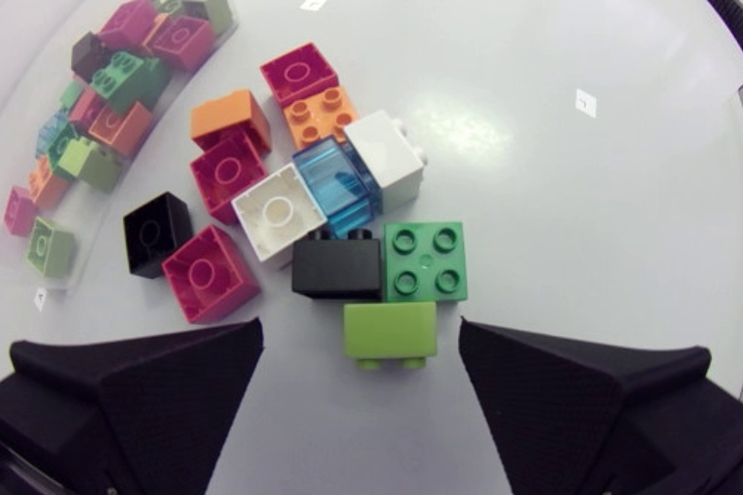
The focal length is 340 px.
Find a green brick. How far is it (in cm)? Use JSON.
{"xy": [421, 260], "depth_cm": 12.7}
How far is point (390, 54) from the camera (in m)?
0.18
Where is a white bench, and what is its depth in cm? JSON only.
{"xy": [611, 193], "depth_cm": 14.6}
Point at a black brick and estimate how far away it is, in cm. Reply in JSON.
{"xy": [337, 267], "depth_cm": 11.8}
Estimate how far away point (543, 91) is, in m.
0.16
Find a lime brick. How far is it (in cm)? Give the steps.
Location: (392, 332)
Edge pixels: (343, 337), (435, 334)
Span in the image = √((435 − 343)² + (337 − 334)²) = 92 px
Actual span ≈ 3.1 cm
Distance = focal length × actual span / span in the image = 340 × 3.1 / 92 = 11.5 cm
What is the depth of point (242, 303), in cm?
14.5
